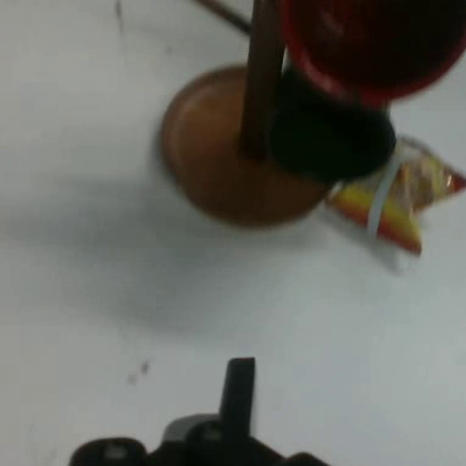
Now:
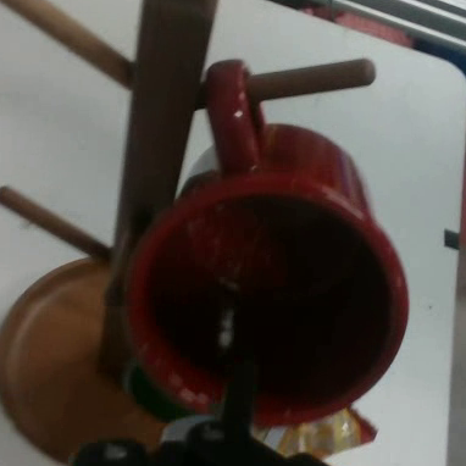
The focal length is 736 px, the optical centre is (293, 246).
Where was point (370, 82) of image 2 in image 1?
out of view
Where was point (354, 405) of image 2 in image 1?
[448, 176]
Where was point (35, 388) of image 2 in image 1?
[193, 165]
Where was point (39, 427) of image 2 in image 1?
[200, 192]
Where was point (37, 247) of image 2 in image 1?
[178, 64]
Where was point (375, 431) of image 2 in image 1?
out of view
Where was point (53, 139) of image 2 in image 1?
out of view
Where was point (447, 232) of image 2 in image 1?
out of view
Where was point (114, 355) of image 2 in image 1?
[253, 129]
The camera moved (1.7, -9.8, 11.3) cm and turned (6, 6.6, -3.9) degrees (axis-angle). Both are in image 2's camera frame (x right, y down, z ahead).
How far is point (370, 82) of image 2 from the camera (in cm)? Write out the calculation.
Match in image 1: out of view, so can't triangulate
Estimated depth ≈ 24.9 cm
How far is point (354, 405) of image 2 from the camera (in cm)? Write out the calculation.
Match in image 1: (448, 176)
Lens distortion: small
Without the rotation = (448, 176) rotated by (-6, -6.6, 3.9) degrees = (362, 261)
Shift in y = 261 − 405 = -144 px
Pixels from centre = 261 − 246 = 15 px
Depth = (focal length × move down − pixels from centre × move ahead) / shift = (736 × (-9.8) − 15 × 11.3) / (-144) = (-7212.8 − 169.5) / (-144) = -7382.3 / (-144) = 51.3 cm
